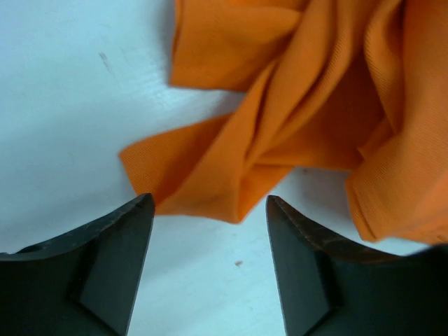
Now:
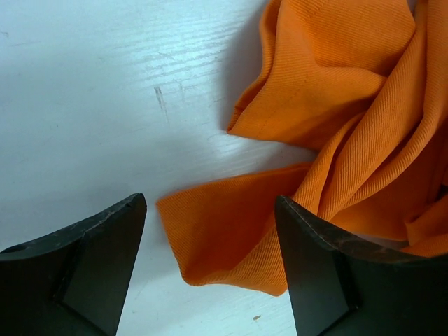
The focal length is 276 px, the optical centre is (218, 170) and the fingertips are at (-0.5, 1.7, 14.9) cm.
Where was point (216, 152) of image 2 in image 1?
[165, 105]
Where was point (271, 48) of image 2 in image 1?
out of view
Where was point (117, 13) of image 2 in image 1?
out of view
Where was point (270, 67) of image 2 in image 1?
[181, 11]
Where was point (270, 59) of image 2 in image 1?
[179, 4]
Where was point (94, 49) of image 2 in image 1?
[43, 27]
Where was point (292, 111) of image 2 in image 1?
[221, 56]
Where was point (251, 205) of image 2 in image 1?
[203, 149]
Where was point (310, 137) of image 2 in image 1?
[250, 81]
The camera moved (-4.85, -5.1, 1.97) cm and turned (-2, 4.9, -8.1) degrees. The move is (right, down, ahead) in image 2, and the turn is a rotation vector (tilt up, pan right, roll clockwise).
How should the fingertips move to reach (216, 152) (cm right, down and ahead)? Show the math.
Match in image 1: (165, 105)
Lens distortion: small
Without the rotation = (165, 105) rotated by (2, -4.9, 8.1) degrees = (150, 85)
Shift in y = 85 - 152 = -67 px
Pixels from centre = 85 - 170 = -85 px
Depth = (focal length * move down - pixels from centre * move ahead) / shift = (276 * (-5.1) - (-85) * 1.97) / (-67) = (-1407.6 - (-167.45)) / (-67) = -1240.15 / (-67) = 18.5 cm
Right of the camera = (x - centre x) * depth / focal length = (216 - 218) * 18.5 / 276 = -0.1 cm
Down from the camera = (y - centre y) * depth / focal length = (152 - 170) * 18.5 / 276 = -1.2 cm
Offset = (right, down, depth) - fingertips = (-0.1, -1.2, 18.5) - (-0.5, 1.7, 14.9) = (0.4, -2.9, 3.6) cm
If I closed now, would that point be between the fingertips? no
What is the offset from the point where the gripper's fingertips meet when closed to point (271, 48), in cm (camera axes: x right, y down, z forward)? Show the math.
Match in image 1: out of view, so can't triangulate
Depth by eye ≈ 14.7 cm
Right of the camera = (x - centre x) * depth / focal length = (271 - 218) * 14.7 / 276 = 2.8 cm
Down from the camera = (y - centre y) * depth / focal length = (48 - 170) * 14.7 / 276 = -6.5 cm
Offset = (right, down, depth) - fingertips = (2.8, -6.5, 14.7) - (-0.5, 1.7, 14.9) = (3.3, -8.2, -0.2) cm
If I closed now, would that point be between the fingertips? no
